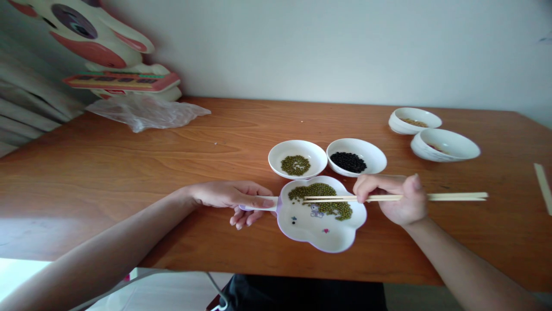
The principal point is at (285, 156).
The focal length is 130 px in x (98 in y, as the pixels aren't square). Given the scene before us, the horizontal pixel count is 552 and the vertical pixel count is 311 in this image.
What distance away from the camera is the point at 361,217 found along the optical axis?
0.714 feet

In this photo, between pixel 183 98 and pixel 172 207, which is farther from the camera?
pixel 183 98

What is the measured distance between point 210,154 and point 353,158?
0.349 m

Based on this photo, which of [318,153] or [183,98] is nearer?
[318,153]

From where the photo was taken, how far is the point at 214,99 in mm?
517

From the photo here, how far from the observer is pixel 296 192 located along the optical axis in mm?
266

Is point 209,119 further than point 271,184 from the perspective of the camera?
Yes

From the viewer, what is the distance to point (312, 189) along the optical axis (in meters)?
0.271

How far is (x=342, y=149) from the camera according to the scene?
329 millimetres

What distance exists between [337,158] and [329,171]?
45 millimetres

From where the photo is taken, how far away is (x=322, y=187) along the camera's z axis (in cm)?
27.5

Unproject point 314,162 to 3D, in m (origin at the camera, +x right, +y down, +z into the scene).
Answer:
(0.063, 0.018, 0.295)

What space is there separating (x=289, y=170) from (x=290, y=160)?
3.1 cm

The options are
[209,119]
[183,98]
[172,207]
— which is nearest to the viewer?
[172,207]

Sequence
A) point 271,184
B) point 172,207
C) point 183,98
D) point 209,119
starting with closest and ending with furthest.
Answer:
point 172,207 → point 271,184 → point 209,119 → point 183,98

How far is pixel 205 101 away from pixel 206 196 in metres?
0.492

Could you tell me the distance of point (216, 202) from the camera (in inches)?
7.65

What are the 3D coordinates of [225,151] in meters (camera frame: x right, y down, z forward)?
(-0.155, -0.016, 0.341)

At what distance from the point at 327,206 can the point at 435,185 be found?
0.840 ft

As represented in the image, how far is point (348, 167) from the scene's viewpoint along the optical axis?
299mm

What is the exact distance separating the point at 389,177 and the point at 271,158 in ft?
0.630

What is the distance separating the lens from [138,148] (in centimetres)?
34.7

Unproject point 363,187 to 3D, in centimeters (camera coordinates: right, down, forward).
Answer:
(10.3, 5.6, 17.9)
